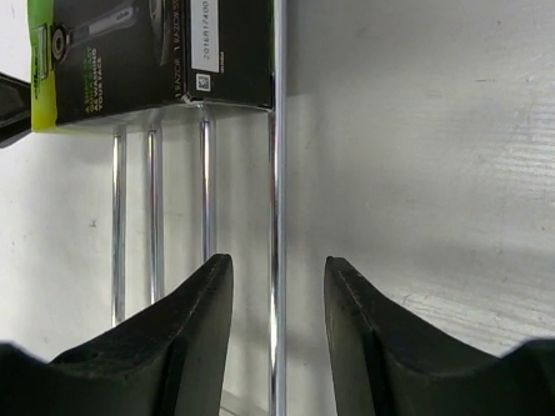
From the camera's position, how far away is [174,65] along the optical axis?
20.6 centimetres

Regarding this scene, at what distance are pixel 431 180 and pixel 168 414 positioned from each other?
7.07 inches

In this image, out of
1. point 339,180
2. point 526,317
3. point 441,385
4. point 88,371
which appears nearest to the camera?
point 441,385

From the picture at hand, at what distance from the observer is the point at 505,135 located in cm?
19.7

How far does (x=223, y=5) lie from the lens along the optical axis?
210 mm

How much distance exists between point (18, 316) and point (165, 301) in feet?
1.983

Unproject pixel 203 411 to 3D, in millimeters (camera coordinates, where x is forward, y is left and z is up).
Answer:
(97, 15, -40)

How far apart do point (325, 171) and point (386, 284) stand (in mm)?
66

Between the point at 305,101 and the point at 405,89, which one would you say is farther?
the point at 305,101

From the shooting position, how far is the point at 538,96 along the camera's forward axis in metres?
0.188

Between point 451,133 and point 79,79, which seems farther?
point 79,79

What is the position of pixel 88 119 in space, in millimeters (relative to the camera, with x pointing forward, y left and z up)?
(269, 104, 49)

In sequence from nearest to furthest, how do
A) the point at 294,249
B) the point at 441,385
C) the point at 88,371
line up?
the point at 441,385 → the point at 88,371 → the point at 294,249

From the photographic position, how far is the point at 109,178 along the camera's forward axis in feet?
1.400

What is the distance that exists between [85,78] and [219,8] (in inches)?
3.86

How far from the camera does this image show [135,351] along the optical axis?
7.6 cm

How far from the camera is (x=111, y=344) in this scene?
0.080m

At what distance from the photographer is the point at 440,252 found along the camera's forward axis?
22.1 cm

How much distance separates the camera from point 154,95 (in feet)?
0.718

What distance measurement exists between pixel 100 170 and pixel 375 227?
28.6 centimetres

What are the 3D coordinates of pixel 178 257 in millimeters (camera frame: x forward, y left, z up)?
(363, 73, -37)

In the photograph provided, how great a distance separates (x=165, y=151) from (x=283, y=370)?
18.5 cm

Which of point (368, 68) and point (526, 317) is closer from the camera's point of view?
point (526, 317)
